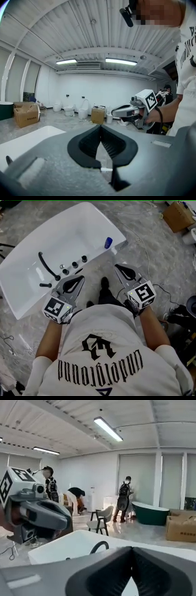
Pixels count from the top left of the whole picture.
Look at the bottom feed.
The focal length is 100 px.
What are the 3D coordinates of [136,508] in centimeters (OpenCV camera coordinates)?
(123.3, 32.9, 317.7)

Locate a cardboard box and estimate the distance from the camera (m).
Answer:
(183, 525), 1.636 m

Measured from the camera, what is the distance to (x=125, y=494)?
10.873 ft

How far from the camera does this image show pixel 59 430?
10.466 ft

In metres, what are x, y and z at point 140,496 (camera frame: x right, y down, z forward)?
(1.615, -0.041, 3.784)

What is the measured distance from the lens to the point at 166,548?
32.91 inches

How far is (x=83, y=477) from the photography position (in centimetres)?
532.0

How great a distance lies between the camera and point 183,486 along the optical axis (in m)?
2.71

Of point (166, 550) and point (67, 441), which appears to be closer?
point (166, 550)

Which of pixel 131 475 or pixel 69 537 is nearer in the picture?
pixel 69 537

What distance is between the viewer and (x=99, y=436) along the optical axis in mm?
3370

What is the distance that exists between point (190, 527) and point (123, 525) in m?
1.97

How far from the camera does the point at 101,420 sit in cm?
193.5

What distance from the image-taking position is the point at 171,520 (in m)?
1.93

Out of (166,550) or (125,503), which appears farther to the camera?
(125,503)

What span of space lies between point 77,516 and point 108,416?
3.46 meters

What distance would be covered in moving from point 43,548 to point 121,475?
3853mm

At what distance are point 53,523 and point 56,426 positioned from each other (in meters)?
3.73
